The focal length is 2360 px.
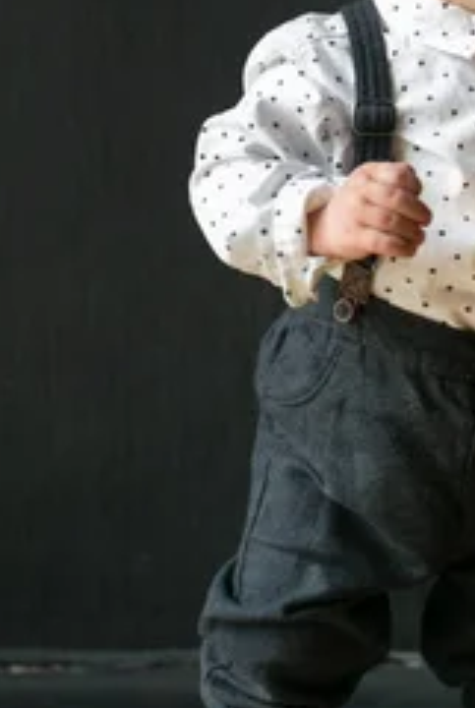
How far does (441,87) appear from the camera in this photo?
4.78ft

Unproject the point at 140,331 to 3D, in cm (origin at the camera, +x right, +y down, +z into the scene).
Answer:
(-8, -2, 204)

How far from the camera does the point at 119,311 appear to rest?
6.68ft

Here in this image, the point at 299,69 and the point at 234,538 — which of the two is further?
the point at 234,538

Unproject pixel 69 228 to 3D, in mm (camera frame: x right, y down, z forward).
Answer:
(-144, -107, 2024)

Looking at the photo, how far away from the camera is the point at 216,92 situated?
6.55 ft

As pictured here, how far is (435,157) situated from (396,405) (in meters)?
0.16

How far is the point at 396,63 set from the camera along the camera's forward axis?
146cm

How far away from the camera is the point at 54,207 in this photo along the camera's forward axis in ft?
6.63

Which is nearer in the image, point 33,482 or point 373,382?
point 373,382

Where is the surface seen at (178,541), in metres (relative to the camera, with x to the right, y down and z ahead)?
(-0.05, 0.16, 2.07)

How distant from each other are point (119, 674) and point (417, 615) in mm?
265

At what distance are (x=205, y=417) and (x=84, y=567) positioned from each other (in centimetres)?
17

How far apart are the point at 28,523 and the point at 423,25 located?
30.2 inches

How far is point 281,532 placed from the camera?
155cm

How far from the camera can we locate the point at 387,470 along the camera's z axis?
1.49 metres

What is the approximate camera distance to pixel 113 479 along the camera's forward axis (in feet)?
6.77

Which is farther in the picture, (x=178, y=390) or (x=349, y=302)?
(x=178, y=390)

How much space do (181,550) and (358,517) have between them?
22.1 inches

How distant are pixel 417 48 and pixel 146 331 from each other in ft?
2.07

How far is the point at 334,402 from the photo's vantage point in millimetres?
1509
